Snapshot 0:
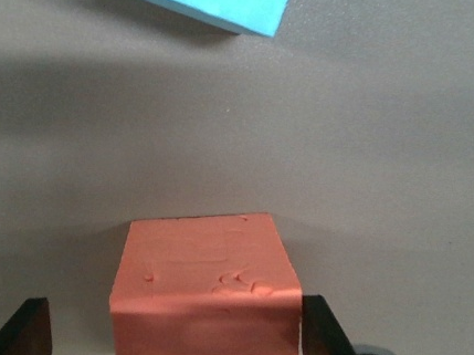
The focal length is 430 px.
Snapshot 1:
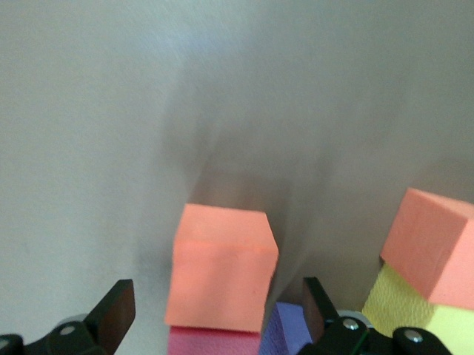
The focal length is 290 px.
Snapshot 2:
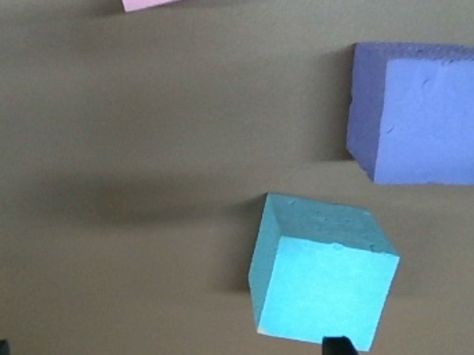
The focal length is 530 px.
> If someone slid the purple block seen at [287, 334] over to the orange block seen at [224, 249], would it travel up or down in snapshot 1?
up
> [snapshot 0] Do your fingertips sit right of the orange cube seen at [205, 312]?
no
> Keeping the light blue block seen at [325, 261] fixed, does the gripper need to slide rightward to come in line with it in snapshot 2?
yes
